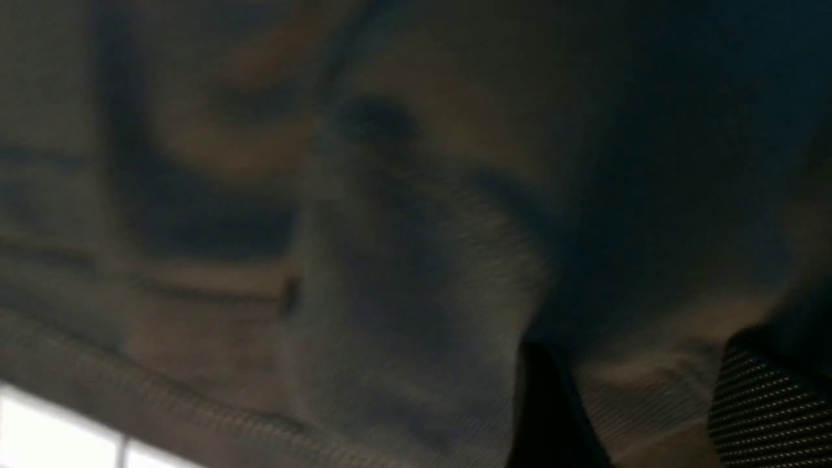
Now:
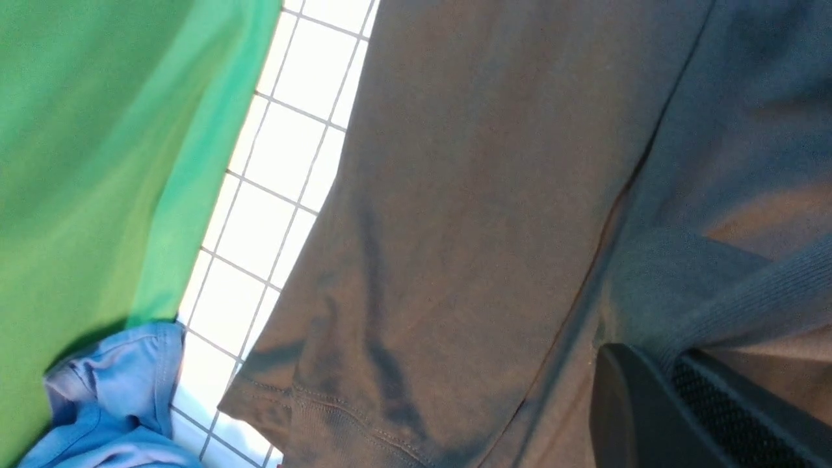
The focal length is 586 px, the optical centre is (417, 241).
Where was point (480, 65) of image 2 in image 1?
out of view
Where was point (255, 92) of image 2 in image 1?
out of view
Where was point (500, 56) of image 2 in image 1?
out of view
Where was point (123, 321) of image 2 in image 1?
out of view
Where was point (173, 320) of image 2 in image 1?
out of view
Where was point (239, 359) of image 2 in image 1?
out of view
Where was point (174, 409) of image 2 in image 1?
out of view
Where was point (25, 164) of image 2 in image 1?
out of view
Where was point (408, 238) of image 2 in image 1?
out of view
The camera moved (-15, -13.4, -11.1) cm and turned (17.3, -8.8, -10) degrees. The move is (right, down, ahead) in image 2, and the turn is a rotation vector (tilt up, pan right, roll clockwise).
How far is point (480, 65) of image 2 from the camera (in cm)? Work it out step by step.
Same point in image 1: out of view, so can't triangulate
Estimated depth ~ 28.6 cm
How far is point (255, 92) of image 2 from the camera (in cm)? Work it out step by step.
Same point in image 1: out of view, so can't triangulate
Estimated depth ~ 33.2 cm
